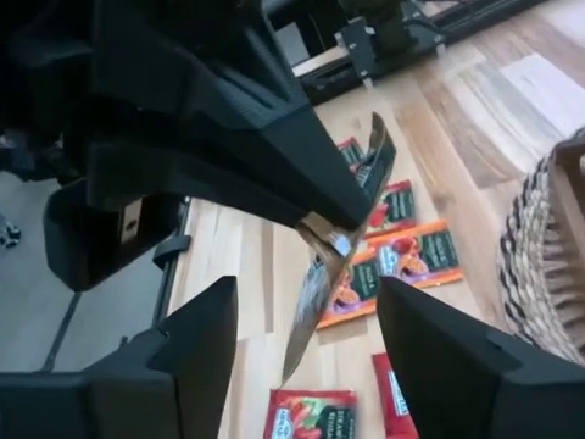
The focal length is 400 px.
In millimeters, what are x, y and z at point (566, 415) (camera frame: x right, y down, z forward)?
(33, 23, 49)

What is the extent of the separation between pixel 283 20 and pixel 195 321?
949 millimetres

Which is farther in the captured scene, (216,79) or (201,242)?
(201,242)

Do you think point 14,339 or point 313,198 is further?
point 14,339

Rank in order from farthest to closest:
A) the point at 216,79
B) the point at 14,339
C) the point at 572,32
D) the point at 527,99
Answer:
1. the point at 14,339
2. the point at 572,32
3. the point at 527,99
4. the point at 216,79

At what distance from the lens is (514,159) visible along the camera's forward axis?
39.0 centimetres

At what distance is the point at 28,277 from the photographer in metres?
2.579

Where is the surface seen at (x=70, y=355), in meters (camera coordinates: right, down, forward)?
(-1.083, 0.662, 1.847)

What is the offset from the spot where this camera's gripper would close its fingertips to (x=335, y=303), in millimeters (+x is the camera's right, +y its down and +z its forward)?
(34, 57, 253)

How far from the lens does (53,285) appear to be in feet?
7.730

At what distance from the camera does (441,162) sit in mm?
429

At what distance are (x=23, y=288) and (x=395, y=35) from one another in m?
2.823

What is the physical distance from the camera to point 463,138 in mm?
438

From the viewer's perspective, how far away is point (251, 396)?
13.41 inches

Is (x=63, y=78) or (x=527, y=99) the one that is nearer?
(x=63, y=78)

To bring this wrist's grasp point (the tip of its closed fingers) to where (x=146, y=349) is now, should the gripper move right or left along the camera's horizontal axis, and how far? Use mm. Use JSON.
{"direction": "left", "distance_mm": 29}

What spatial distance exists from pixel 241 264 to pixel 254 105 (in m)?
0.370

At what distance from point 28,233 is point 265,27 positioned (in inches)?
143.34

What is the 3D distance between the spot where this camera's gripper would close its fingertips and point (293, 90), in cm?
5.7

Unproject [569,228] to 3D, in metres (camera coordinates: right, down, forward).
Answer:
(0.182, 0.006, 0.269)

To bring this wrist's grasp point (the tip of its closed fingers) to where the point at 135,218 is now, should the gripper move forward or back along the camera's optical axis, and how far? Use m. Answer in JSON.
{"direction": "forward", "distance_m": 0.055}

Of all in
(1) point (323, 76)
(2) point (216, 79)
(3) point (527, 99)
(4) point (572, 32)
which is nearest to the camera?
(2) point (216, 79)

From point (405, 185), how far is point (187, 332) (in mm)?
383

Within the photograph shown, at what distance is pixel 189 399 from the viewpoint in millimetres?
64

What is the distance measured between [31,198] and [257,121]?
427.9cm

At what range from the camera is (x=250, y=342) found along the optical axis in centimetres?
38.0

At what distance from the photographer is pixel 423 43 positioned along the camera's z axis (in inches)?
22.10
